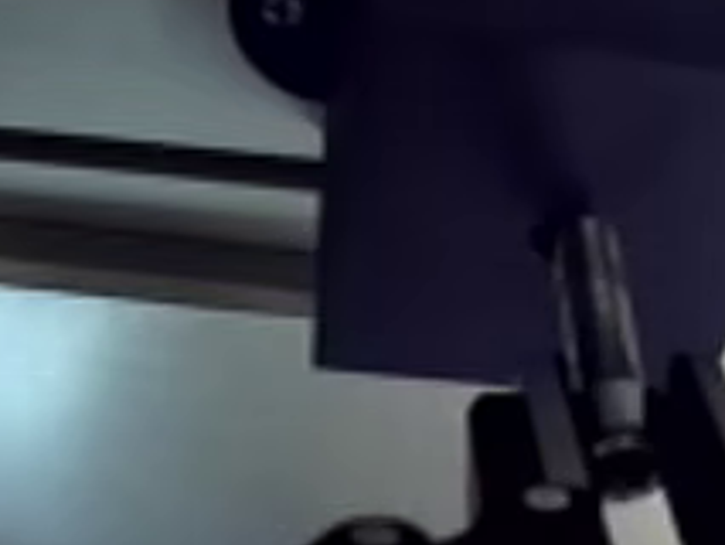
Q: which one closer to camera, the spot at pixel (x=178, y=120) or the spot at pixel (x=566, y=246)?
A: The spot at pixel (x=566, y=246), it seems.
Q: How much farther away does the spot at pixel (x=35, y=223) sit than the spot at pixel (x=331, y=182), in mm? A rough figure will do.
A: About 96 mm.
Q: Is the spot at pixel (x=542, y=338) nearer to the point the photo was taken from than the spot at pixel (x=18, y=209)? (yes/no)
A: yes
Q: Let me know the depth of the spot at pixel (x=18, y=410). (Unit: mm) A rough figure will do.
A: Roughly 334 mm from the viewpoint.
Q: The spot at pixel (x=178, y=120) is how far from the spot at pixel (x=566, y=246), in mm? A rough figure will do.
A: Best guess: 114 mm.
